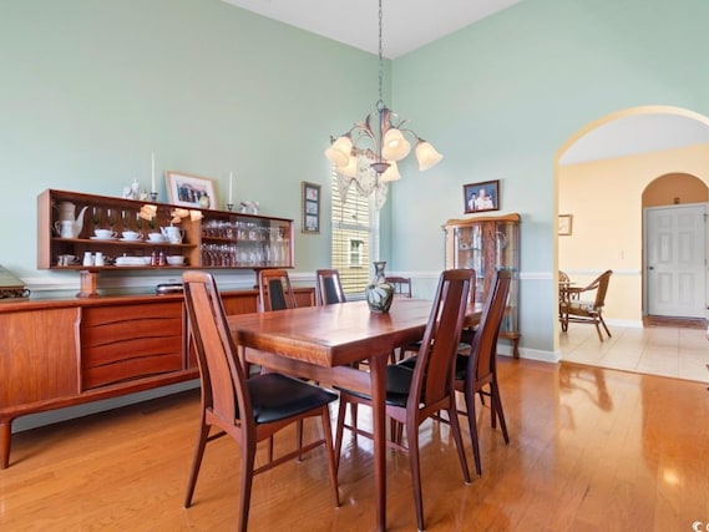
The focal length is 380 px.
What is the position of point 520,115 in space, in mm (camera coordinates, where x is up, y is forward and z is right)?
(1682, 4352, 1842)

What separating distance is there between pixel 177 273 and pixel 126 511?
1.99 meters

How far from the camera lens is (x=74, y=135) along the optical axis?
266cm

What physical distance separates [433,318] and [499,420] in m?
1.29

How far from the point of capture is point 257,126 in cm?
384

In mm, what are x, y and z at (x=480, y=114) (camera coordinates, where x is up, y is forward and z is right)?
(1814, 4634, 1494)

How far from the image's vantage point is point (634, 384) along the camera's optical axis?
3.36m

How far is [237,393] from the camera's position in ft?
4.72

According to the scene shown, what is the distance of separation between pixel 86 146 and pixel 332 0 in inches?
111

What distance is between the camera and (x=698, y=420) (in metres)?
2.61

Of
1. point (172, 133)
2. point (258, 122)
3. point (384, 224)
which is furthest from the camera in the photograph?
point (384, 224)

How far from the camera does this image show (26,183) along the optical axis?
97.1 inches

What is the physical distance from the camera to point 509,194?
4422 mm

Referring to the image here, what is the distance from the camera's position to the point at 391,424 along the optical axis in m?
2.02

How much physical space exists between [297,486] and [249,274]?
2.26m

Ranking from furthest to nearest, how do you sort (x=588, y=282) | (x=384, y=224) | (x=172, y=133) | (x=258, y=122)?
(x=588, y=282) → (x=384, y=224) → (x=258, y=122) → (x=172, y=133)

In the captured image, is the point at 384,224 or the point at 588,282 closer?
the point at 384,224

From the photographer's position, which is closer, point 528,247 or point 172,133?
point 172,133

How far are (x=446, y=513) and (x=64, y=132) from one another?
3.30 m

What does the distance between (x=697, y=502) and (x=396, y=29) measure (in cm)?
494

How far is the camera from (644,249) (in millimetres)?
7118

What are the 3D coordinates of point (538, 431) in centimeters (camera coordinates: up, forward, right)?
(-103, 242, 114)

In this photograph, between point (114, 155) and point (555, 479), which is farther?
point (114, 155)
